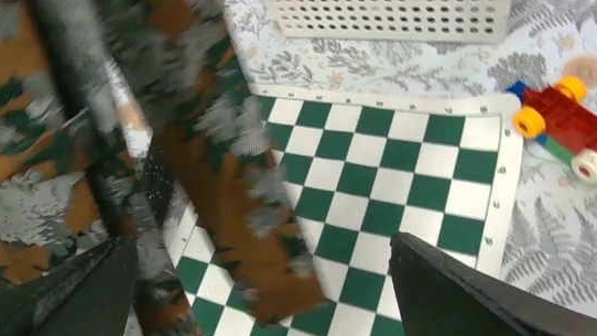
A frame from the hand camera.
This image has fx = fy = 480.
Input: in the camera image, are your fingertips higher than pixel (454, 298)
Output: Yes.
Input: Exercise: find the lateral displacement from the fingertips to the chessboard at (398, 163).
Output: Right: 5.5 inches.
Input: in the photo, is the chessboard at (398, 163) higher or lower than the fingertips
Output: Higher.
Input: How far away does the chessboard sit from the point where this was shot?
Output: 19.6 inches.
